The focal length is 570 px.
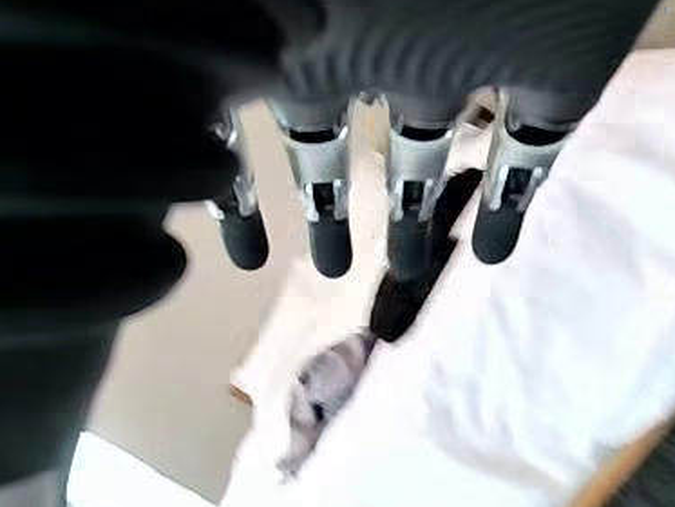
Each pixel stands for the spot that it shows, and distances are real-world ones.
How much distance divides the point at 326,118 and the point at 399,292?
23.23 inches

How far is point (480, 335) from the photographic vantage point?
58.7 cm

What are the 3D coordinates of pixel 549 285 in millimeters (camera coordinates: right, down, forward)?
(212, 32, 572)

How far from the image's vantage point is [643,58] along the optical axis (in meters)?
0.645

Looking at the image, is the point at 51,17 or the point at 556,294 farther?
the point at 556,294

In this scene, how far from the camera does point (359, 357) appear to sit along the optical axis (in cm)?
76.3

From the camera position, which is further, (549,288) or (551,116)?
(549,288)

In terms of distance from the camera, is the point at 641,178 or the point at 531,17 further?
the point at 641,178

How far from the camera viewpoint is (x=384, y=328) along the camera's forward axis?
72.2 centimetres

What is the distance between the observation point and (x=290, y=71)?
0.276 ft

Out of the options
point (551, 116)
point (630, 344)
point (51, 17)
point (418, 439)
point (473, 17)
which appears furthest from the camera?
point (418, 439)

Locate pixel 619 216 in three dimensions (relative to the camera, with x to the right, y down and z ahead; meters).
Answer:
(0.272, -0.034, 0.563)

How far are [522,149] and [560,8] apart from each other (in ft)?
0.157

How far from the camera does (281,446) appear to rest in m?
0.818

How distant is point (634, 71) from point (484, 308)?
0.290 meters

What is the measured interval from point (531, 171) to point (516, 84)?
0.147 ft

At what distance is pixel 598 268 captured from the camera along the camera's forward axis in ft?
1.847

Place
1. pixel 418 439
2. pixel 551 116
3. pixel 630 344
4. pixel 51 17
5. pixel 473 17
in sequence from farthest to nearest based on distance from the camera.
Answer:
pixel 418 439 → pixel 630 344 → pixel 551 116 → pixel 473 17 → pixel 51 17

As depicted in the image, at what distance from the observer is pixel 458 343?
59.6 centimetres

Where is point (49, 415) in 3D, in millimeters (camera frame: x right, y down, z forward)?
(-32, 18, 63)

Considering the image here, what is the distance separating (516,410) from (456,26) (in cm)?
56.3

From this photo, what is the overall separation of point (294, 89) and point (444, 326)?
0.544 m

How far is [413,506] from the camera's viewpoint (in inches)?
23.60
